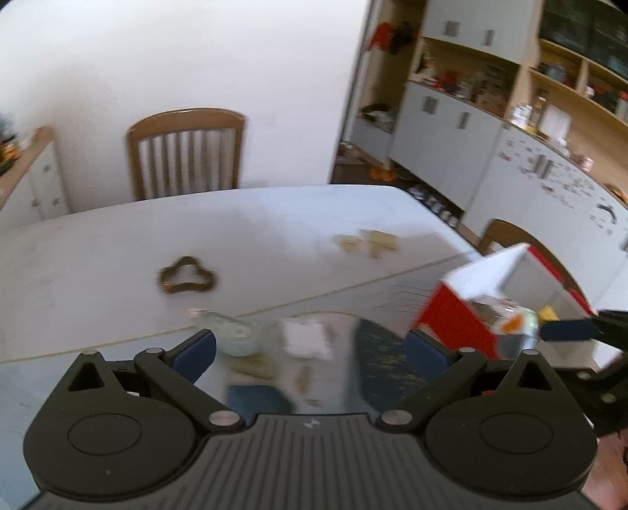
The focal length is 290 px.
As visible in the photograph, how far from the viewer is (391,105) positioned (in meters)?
2.73

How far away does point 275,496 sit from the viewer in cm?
3.8

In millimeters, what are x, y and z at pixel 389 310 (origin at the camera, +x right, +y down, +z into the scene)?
(110, 67, 404)

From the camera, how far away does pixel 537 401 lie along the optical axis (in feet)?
0.17

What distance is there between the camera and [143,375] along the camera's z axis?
0.260 feet

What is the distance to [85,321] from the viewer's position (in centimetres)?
28.8

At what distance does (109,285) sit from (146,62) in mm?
907

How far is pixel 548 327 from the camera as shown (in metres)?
0.19

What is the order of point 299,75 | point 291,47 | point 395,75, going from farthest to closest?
point 395,75, point 299,75, point 291,47

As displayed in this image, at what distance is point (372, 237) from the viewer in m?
0.51

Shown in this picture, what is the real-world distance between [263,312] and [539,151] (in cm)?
203.7

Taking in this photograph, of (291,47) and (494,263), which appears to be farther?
(291,47)

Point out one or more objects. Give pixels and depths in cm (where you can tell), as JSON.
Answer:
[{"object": "white packet", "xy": [306, 337], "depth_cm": 34.5}, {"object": "red-and-white box", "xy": [463, 310], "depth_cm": 28.0}, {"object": "small pale jar", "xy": [236, 337], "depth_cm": 29.5}, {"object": "bracelet", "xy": [187, 275]}]

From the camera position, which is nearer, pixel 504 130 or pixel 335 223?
pixel 335 223

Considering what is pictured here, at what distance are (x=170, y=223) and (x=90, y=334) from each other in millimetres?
241

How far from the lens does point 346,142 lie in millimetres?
3009

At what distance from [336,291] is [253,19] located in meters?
1.08

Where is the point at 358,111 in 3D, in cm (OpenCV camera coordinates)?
(50.8, -164.8, 289.0)
